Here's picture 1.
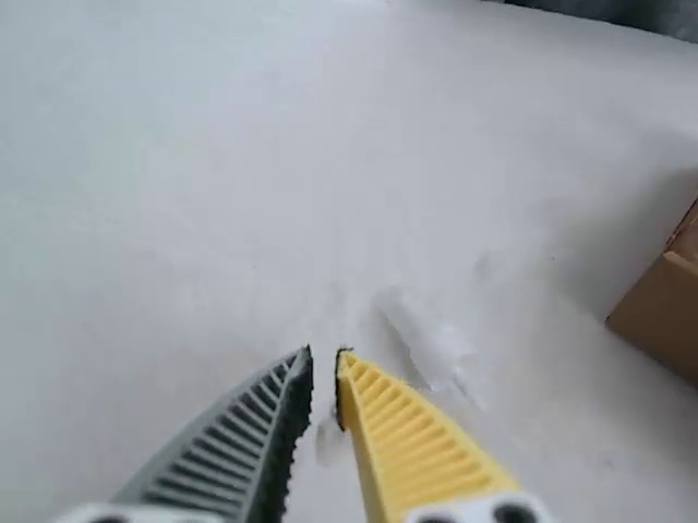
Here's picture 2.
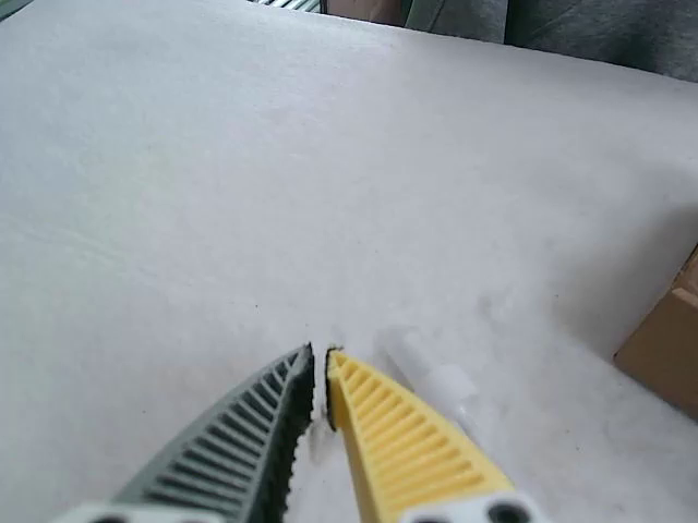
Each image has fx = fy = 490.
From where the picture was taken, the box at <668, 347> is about 176 mm away.
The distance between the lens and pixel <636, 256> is 236 mm.
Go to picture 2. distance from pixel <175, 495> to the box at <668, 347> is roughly 173 mm
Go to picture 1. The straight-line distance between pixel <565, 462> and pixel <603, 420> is 23 mm.
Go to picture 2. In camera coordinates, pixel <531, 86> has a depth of 323 mm.
